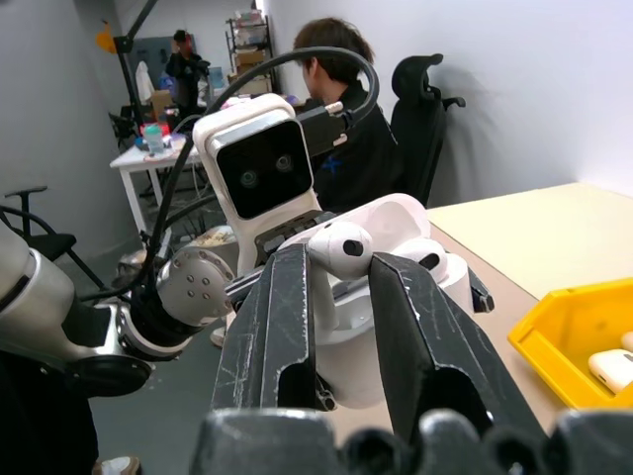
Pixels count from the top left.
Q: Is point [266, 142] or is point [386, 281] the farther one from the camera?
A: Depth comparison of point [266, 142] and point [386, 281]: the farther is point [266, 142].
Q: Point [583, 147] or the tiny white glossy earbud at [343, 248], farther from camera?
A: Measured from the camera, the farther of point [583, 147] and the tiny white glossy earbud at [343, 248] is point [583, 147].
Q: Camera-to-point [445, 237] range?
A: Along the camera's viewing axis, point [445, 237] is 684 millimeters out.
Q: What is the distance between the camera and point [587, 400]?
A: Point [587, 400] sits 297 millimeters from the camera.
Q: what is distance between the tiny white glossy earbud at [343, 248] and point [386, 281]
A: The segment joining the tiny white glossy earbud at [343, 248] and point [386, 281] has a length of 16 millimeters.
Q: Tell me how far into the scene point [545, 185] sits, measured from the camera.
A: Seen from the camera, point [545, 185] lies at a depth of 938 millimeters.
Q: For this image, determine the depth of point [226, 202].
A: From the look of it, point [226, 202] is 182 millimeters from the camera.
